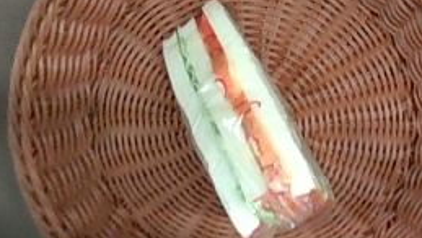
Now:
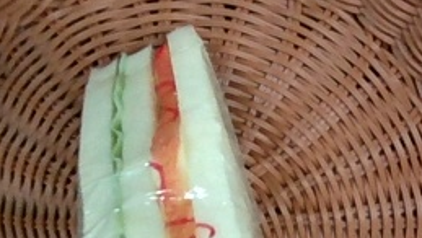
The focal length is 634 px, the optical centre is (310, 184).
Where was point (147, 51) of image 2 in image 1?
[192, 21]
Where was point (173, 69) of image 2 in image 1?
[211, 26]
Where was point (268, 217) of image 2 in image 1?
[290, 102]
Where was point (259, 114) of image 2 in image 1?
[268, 41]
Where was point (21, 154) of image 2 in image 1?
[132, 106]
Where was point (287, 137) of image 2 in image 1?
[288, 50]
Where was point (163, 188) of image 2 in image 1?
[226, 89]
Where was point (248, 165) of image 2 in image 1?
[270, 73]
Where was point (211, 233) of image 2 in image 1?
[259, 105]
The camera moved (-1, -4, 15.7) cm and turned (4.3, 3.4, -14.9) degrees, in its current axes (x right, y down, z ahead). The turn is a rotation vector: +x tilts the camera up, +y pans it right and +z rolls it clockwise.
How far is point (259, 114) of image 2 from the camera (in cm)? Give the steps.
Same point in image 1: (268, 41)
Lens distortion: small
With the camera's turn undone = (268, 41) rotated by (-4.3, -3.4, 14.9) degrees = (263, 79)
Disparity in y = 79 − 114 = -35 px
Pixels from centre = 79 − 184 = -105 px
Depth = (focal length × move down − pixels from centre × move ahead) / disparity = (634 × (-4) − (-105) × 15.7) / (-35) = (-2536 − (-1648.5)) / (-35) = -887.5 / (-35) = 25.4 cm
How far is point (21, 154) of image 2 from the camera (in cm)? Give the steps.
Same point in image 1: (132, 106)
Lens distortion: small
With the camera's turn undone = (132, 106) rotated by (-4.3, -3.4, 14.9) degrees = (113, 104)
Disparity in x = 113 − 21 = 92 px
Pixels from centre = 113 − 310 = -197 px
Depth = (focal length × move right − pixels from centre × move ahead) / disparity = (634 × (-1) − (-197) × 15.7) / 92 = (-634 − (-3092.9)) / 92 = 2458.9 / 92 = 26.7 cm
